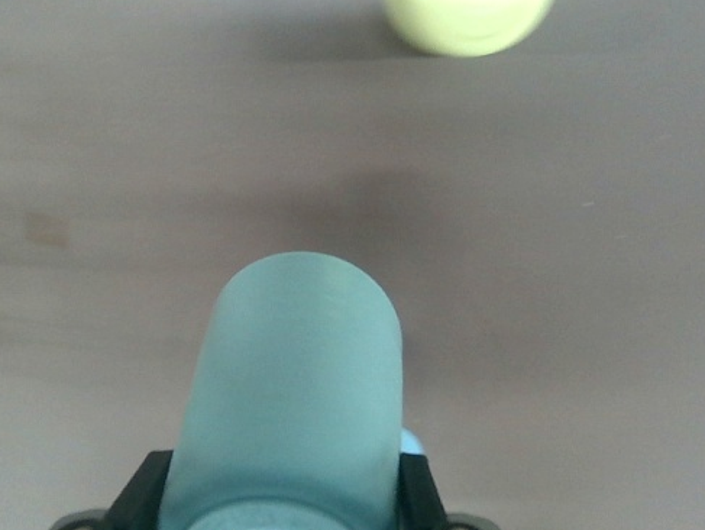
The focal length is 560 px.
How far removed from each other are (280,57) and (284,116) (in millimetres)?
33

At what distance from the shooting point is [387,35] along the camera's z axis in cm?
30.8

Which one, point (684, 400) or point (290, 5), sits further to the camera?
point (684, 400)

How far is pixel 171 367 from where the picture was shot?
0.423 meters

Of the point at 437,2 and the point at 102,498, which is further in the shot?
the point at 102,498

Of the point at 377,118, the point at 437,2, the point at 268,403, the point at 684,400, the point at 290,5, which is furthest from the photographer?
the point at 684,400

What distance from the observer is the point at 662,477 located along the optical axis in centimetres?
45.3

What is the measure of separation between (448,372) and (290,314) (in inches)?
10.83

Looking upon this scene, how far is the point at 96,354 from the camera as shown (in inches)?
16.53

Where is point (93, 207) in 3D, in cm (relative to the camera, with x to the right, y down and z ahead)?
(-17.1, -3.8, 36.3)

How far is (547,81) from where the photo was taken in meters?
0.316

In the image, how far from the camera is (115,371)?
42.7cm

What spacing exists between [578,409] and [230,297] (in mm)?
335

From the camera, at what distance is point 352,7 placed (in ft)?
0.991

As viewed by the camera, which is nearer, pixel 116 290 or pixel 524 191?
pixel 524 191

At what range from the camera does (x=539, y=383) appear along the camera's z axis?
41.4 centimetres

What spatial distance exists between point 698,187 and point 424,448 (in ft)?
0.875

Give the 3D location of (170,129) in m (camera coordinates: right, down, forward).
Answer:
(-0.111, -0.082, 0.336)

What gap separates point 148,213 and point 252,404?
0.864 ft

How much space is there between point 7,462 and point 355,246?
0.382m

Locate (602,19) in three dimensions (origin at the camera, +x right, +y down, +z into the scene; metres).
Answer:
(0.132, -0.129, 0.301)

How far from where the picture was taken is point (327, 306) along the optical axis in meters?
0.167

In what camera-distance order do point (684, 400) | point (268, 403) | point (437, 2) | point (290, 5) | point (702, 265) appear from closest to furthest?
point (268, 403), point (437, 2), point (290, 5), point (702, 265), point (684, 400)
